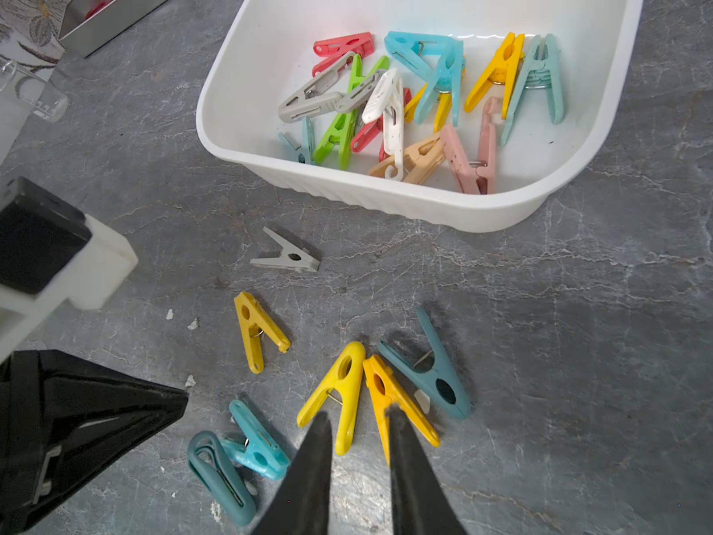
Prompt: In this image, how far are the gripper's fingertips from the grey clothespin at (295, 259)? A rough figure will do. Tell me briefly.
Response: My estimate: 15 cm.

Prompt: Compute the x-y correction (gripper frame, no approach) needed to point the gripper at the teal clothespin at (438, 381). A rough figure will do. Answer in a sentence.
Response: Move the gripper 5 cm to the right and 4 cm down.

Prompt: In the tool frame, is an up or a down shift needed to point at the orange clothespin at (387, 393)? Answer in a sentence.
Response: Shift down.

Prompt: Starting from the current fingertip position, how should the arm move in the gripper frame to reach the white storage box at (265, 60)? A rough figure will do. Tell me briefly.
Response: 7 cm to the left, 11 cm up and 22 cm forward.

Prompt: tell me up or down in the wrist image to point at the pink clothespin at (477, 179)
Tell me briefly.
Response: Needs to go up.

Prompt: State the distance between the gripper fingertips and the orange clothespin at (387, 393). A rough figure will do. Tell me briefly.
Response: Approximately 8 cm.

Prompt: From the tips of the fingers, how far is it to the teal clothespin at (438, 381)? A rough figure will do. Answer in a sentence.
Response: The teal clothespin at (438, 381) is 8 cm away.

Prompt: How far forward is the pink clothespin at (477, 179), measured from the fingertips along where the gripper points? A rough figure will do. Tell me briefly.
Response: 12 cm or so.

